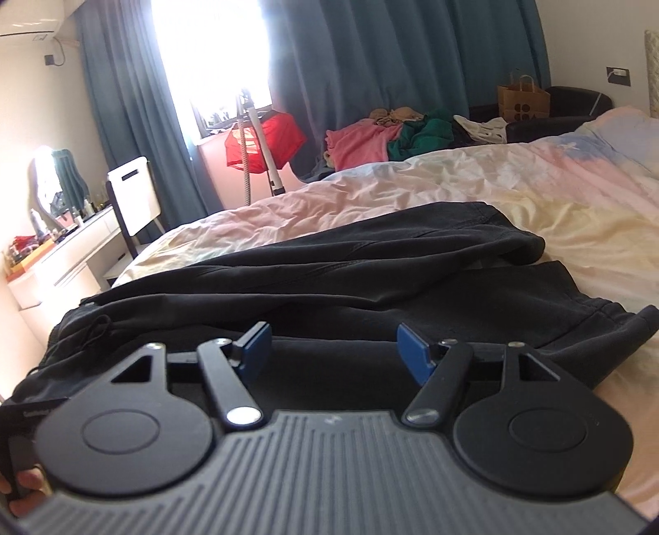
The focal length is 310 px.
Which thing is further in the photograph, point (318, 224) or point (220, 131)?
point (220, 131)

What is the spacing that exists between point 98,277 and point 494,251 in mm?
2083

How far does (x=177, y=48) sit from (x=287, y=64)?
0.908 meters

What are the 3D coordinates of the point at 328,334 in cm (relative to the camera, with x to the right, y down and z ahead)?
(-0.9, 9.0, 35.3)

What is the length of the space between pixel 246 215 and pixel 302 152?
109.8 cm

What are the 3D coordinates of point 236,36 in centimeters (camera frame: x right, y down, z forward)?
(-65.6, -145.7, 157.2)

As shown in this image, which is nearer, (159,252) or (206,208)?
(159,252)

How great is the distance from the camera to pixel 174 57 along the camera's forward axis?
160.6 cm

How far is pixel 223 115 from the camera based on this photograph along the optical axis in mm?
1909

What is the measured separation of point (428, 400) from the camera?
6.3 cm

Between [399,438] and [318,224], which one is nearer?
[399,438]

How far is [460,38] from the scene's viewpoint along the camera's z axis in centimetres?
141.9

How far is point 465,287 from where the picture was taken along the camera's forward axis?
35.5cm

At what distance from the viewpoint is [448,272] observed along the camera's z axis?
36.9 centimetres

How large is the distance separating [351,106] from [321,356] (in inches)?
68.38

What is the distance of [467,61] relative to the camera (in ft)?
4.902

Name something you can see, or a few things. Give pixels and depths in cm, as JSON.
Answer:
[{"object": "paper bag", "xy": [523, 101], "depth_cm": 137.0}, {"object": "crumpled pastel sheet", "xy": [474, 185], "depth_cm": 62.3}, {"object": "shorts", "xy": [350, 272], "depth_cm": 41.5}]

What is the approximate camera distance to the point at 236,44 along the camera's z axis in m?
1.603
